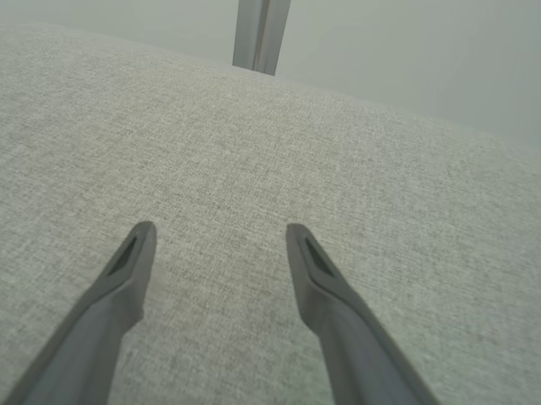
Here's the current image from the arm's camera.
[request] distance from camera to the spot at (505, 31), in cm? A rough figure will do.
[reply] about 47 centimeters
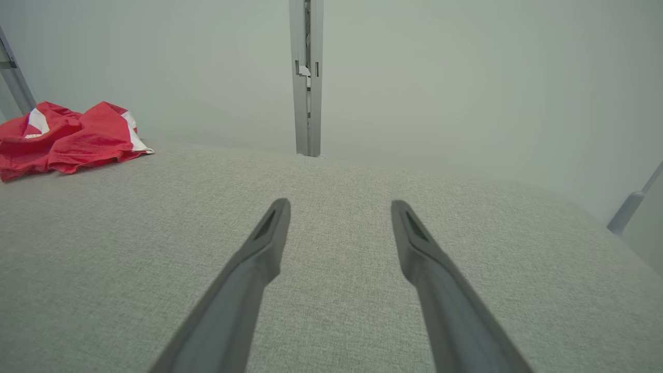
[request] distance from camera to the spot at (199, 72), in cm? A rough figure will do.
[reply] about 72 centimeters
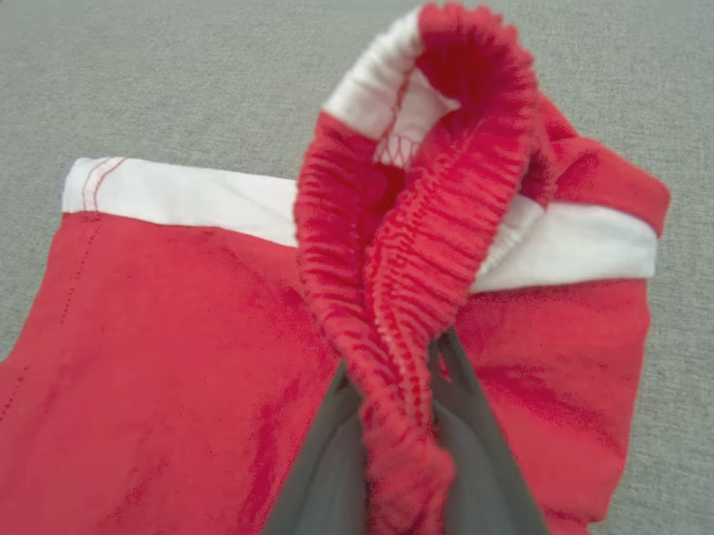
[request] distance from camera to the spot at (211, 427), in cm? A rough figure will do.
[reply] about 15 centimeters
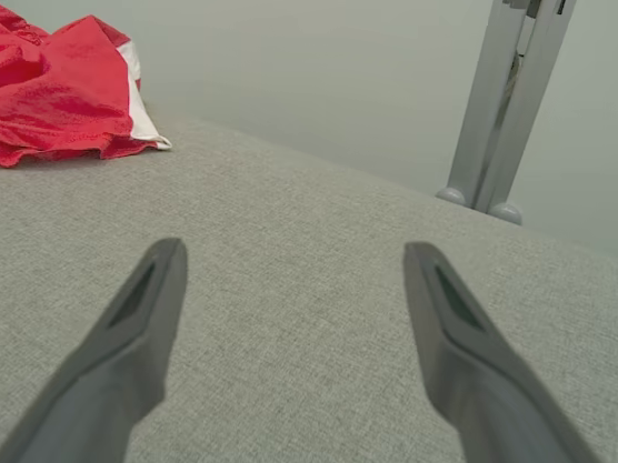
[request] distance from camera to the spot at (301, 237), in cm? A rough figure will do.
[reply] about 34 centimeters
